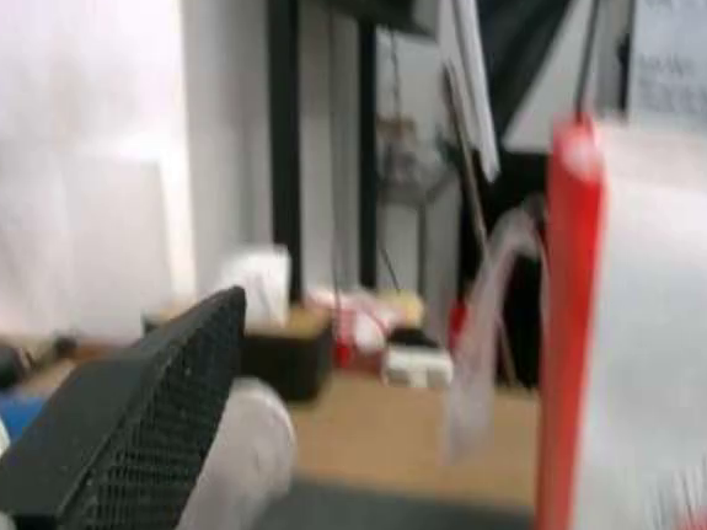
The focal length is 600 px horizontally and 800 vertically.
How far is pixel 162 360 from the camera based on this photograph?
0.096m

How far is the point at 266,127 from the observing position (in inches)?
42.78

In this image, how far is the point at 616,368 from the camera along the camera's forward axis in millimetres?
180

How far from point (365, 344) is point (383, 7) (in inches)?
20.14

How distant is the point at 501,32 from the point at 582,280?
1190 mm

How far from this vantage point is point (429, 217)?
206.4 centimetres

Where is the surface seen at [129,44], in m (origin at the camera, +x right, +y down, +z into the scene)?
(-0.305, -0.228, 0.879)

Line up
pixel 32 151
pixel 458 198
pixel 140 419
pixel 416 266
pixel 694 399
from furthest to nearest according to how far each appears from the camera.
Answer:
1. pixel 458 198
2. pixel 416 266
3. pixel 32 151
4. pixel 694 399
5. pixel 140 419

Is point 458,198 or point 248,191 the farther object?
point 458,198

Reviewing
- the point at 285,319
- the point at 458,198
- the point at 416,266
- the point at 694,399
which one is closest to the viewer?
the point at 694,399

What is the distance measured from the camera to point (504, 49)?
4.213 ft

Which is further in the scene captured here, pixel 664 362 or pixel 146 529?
pixel 664 362

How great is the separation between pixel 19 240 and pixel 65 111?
18.1cm

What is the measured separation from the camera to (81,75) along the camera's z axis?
35.76 inches

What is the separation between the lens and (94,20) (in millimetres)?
888

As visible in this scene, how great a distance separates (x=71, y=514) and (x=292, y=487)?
22.56 inches

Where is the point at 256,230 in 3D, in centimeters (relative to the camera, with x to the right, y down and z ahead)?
(-16.5, -4.4, 107.9)

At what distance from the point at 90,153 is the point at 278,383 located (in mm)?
394

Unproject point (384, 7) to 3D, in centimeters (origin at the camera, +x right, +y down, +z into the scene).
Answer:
(6.2, -37.1, 116.0)

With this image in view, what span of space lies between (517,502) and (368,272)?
3.242ft

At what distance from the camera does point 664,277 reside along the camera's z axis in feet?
0.565

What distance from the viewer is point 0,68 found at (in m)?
0.945

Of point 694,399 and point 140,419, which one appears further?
point 694,399
